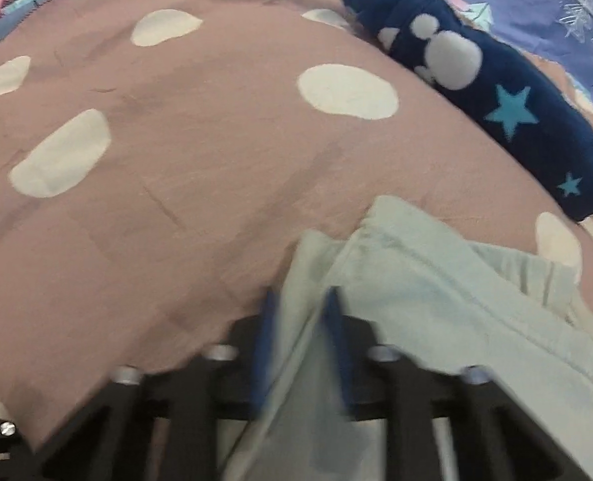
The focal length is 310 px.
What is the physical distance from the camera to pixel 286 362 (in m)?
0.109

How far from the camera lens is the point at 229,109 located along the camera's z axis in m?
0.166

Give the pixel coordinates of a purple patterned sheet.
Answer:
(573, 0)

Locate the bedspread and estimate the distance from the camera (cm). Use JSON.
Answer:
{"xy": [148, 149], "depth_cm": 14.7}

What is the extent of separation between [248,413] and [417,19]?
0.339m

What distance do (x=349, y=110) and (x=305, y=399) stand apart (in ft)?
0.527

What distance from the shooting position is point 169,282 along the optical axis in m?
0.120

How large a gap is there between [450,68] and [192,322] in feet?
0.991

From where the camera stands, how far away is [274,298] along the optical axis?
120 millimetres

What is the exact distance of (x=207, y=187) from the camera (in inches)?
5.54

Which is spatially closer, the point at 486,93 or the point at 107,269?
the point at 107,269

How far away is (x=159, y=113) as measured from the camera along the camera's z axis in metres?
0.159

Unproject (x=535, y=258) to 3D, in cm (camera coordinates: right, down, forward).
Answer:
(14.9, 1.5, 14.9)

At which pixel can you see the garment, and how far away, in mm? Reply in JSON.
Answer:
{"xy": [449, 299], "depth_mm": 126}

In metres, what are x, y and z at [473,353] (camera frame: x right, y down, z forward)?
(0.082, 0.055, 0.120)

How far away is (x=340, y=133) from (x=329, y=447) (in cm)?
15.7

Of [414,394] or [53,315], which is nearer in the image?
[414,394]

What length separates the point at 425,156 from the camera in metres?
0.169

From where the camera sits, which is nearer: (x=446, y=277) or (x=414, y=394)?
(x=414, y=394)

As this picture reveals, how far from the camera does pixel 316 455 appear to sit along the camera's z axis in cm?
9.7
